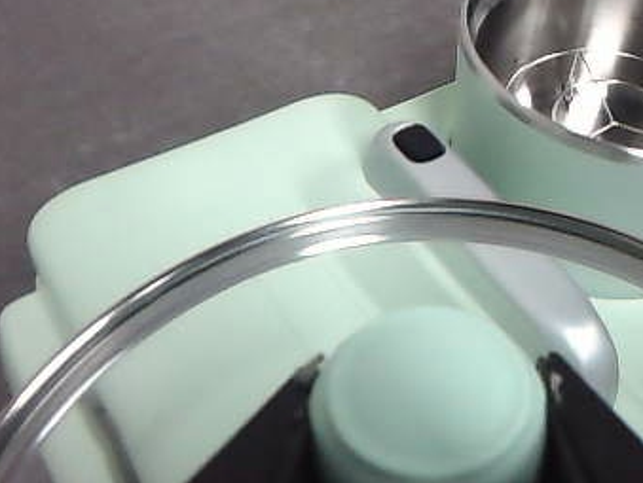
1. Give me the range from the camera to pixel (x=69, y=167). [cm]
around 51.1 cm
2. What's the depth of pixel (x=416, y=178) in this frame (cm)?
around 33.5 cm
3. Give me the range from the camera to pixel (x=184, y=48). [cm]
around 57.6 cm
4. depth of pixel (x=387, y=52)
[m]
around 0.569 m
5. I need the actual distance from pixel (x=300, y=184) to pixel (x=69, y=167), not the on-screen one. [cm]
around 18.5 cm
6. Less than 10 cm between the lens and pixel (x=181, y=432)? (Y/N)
N
